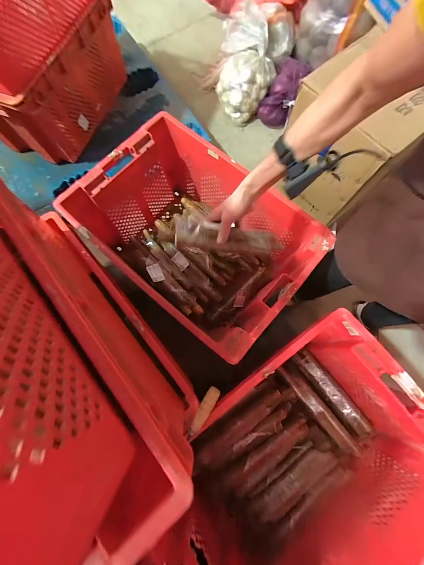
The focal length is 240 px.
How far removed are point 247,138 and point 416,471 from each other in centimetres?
136.5

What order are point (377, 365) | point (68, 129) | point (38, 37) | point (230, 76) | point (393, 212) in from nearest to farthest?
1. point (393, 212)
2. point (377, 365)
3. point (38, 37)
4. point (68, 129)
5. point (230, 76)

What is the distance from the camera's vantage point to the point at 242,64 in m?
1.165

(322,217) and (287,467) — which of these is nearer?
(287,467)

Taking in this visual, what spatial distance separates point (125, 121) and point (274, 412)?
4.361 feet

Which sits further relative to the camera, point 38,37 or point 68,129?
point 68,129

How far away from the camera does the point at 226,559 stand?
1.997 ft

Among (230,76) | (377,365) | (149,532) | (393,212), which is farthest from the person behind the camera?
(230,76)

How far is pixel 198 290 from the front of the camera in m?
0.808

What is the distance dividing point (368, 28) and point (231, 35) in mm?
599

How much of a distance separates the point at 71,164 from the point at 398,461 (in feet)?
4.964

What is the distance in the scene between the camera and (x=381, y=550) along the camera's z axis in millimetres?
484

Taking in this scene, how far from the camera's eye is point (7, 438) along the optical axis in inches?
4.90

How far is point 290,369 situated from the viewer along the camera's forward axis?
2.472 feet

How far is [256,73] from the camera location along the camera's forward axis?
44.97 inches

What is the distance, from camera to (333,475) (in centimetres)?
66.5

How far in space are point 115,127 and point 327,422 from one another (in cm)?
141.7

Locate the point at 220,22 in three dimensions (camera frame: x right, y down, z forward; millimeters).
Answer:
(51, -1568, 1458)

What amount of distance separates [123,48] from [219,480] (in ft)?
6.057

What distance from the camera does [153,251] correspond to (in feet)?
2.671

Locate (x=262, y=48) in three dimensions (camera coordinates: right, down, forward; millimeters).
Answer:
(243, -1133, 1170)

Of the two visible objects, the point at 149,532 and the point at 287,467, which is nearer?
the point at 149,532

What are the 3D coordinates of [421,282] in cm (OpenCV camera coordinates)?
(37.4, 0.0, 43.2)
